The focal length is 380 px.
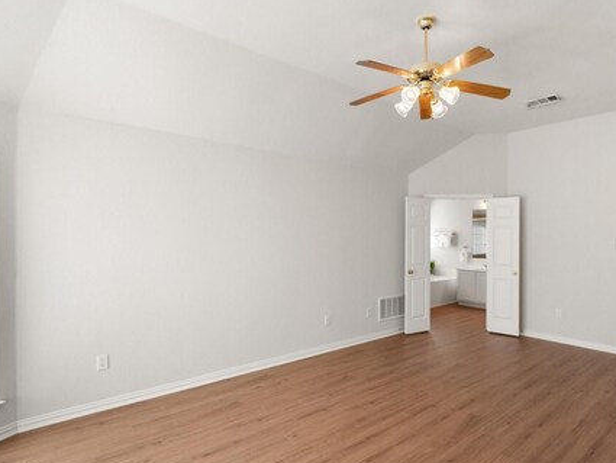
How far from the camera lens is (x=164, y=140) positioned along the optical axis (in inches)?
160

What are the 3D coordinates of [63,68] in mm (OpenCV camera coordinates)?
(-1781, -1200, 3216)

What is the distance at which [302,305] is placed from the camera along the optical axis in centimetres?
500

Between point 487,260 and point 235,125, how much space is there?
4148mm

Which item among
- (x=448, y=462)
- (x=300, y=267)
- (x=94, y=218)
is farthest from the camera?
(x=300, y=267)

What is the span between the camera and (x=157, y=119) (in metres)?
3.91

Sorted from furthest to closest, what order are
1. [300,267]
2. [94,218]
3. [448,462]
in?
[300,267] → [94,218] → [448,462]

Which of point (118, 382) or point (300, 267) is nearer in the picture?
point (118, 382)

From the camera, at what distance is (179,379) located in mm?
4057

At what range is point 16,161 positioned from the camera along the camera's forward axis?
11.1ft

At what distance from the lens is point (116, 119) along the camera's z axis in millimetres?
3776

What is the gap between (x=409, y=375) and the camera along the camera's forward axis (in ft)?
13.6

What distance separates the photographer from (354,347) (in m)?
5.35

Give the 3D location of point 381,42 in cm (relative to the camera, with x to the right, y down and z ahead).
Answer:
(63, -155, 317)

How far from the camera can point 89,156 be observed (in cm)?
368

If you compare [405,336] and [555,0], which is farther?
[405,336]

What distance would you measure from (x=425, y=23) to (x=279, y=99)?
1745mm

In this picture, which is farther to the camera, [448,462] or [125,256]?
[125,256]

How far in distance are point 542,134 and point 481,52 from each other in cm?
392

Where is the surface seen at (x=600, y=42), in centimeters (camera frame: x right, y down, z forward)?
(244, -157, 293)

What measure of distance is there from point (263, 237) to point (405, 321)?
2.74 meters

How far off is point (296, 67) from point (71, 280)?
8.99 feet

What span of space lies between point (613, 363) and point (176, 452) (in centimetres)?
475
